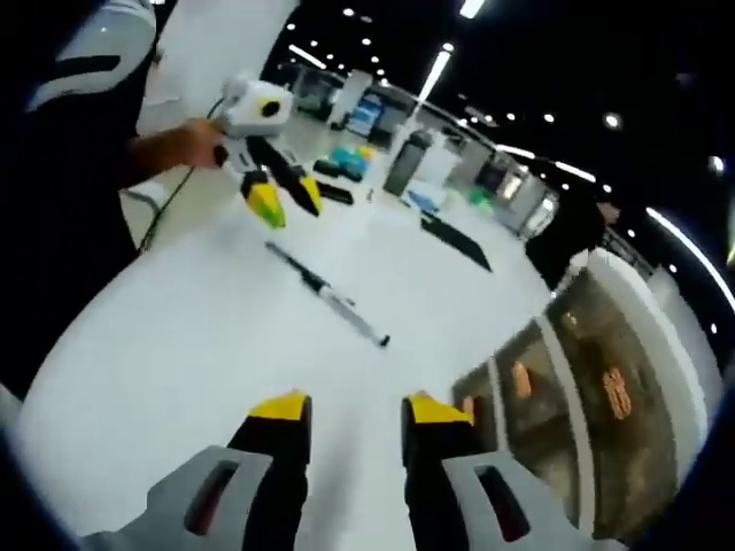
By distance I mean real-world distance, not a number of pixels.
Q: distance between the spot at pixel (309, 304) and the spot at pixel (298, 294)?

1.9 cm

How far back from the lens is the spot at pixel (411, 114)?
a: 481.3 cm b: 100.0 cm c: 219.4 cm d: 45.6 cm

a

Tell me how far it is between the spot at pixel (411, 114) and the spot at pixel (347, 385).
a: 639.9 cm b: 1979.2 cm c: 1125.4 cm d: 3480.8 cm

a

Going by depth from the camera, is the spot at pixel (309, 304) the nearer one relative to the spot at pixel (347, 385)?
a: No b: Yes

a

